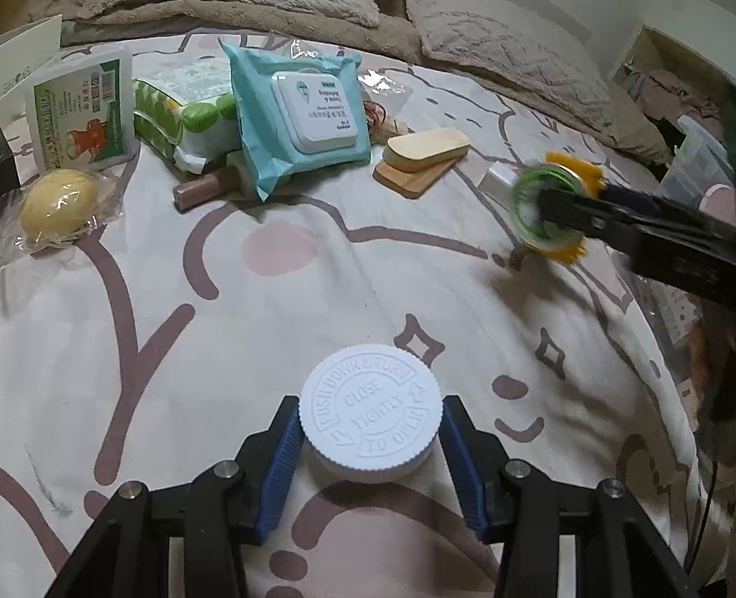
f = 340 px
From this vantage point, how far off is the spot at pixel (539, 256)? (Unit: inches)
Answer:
Around 10.4 in.
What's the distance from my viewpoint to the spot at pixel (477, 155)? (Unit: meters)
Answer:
Around 0.361 m.
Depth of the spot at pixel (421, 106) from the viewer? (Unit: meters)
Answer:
Around 0.402 m.
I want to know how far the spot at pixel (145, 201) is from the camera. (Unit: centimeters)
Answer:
Around 18.0 cm.
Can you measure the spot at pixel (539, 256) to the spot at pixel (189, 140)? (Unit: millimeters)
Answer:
Around 284 mm.
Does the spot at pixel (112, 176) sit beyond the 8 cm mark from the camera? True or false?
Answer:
True.
